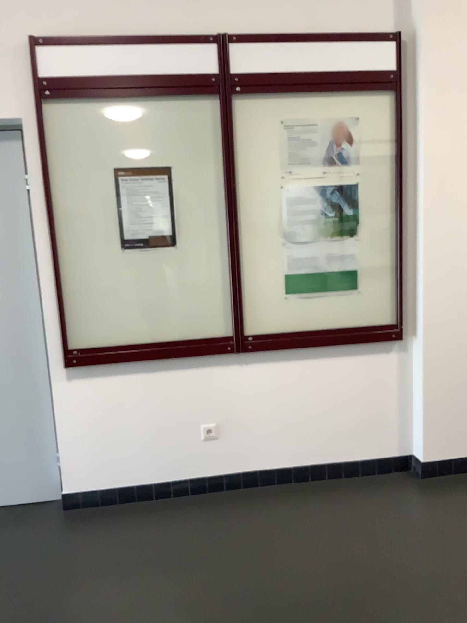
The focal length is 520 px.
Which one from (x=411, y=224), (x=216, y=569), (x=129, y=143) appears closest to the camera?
(x=216, y=569)

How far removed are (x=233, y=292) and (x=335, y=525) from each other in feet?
4.16

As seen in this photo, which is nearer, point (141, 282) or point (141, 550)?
point (141, 550)

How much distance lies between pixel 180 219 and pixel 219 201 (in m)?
0.22

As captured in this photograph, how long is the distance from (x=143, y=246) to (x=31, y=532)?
5.06 ft

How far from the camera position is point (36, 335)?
110 inches

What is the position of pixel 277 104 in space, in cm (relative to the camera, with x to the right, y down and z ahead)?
(22, -104, 267)

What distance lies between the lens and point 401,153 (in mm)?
2781

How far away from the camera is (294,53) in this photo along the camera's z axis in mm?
2629

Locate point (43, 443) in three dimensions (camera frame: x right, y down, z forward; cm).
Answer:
(-105, 74, 289)

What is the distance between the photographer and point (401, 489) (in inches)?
112

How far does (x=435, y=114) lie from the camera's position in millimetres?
2686

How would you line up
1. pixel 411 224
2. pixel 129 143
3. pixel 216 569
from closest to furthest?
1. pixel 216 569
2. pixel 129 143
3. pixel 411 224

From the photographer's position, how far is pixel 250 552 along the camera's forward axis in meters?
2.37

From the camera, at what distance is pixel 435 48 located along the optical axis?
266 centimetres

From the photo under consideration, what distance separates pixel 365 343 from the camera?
2922 millimetres

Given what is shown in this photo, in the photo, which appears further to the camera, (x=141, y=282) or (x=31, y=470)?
(x=31, y=470)

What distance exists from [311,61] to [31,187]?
1533 mm

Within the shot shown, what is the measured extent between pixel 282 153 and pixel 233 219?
42 centimetres

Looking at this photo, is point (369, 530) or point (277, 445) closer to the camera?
point (369, 530)

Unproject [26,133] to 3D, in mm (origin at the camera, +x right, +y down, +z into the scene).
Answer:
(-1004, -850, 2533)

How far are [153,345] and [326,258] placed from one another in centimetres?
103

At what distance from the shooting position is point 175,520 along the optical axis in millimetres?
2660
